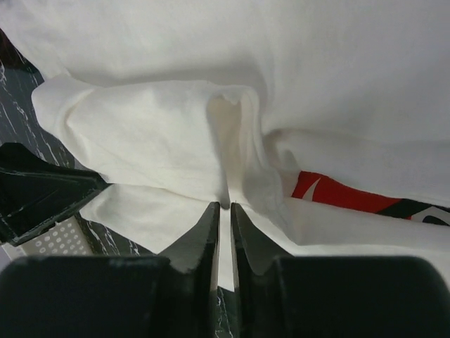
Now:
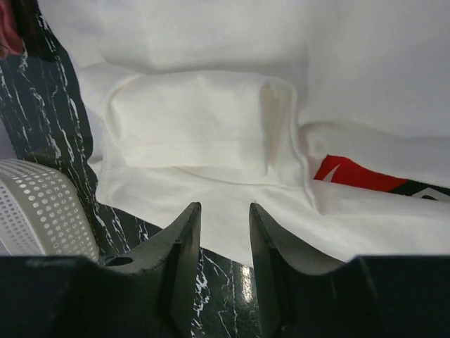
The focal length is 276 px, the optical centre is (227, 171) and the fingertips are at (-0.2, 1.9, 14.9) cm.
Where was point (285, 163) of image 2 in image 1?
[253, 178]
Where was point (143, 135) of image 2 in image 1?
[105, 155]
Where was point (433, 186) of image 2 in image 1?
[437, 206]
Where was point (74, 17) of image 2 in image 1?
[29, 24]
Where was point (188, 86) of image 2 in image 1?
[138, 100]
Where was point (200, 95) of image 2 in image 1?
[152, 109]
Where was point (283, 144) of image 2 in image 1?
[249, 156]
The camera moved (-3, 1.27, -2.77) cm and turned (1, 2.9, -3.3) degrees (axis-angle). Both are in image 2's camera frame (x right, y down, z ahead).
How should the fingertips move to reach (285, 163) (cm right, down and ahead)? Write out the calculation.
Same point in image 1: (253, 178)
Lens distortion: small
With the camera's turn undone = (253, 178) rotated by (-1, -2.9, 3.3) degrees = (238, 184)
Disparity in x = 238 - 285 = -47 px
Pixels from centre = 238 - 227 = 11 px
Depth = (focal length * move right - pixels from centre * move ahead) / disparity = (276 * (-3) - 11 * (-2.77)) / (-47) = (-828 - (-30.47)) / (-47) = -797.53 / (-47) = 17.0 cm
Right of the camera = (x - centre x) * depth / focal length = (285 - 227) * 17.0 / 276 = 3.6 cm
Down from the camera = (y - centre y) * depth / focal length = (163 - 171) * 17.0 / 276 = -0.5 cm
From the fingertips = (right, down, depth) - fingertips = (3.6, -0.5, 17.0) - (-0.2, 1.9, 14.9) = (3.8, -2.4, 2.1) cm
Between the fingers? no
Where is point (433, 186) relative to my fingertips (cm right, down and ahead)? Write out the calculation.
Same point in image 1: (437, 206)
Lens distortion: small
With the camera's turn undone = (437, 206) rotated by (-1, -2.9, 3.3) degrees = (414, 221)
Disparity in y = 221 - 186 = 35 px
Pixels from centre = 221 - 171 = 50 px
Depth = (focal length * move down - pixels from centre * move ahead) / disparity = (276 * 1.27 - 50 * (-2.77)) / 35 = (350.52 - (-138.5)) / 35 = 489.02 / 35 = 14.0 cm
Right of the camera ≈ 10.6 cm
Down from the camera ≈ 0.8 cm
From the fingertips = (right, down, depth) - fingertips = (10.6, 0.8, 14.0) - (-0.2, 1.9, 14.9) = (10.8, -1.1, -0.9) cm
Between the fingers? no
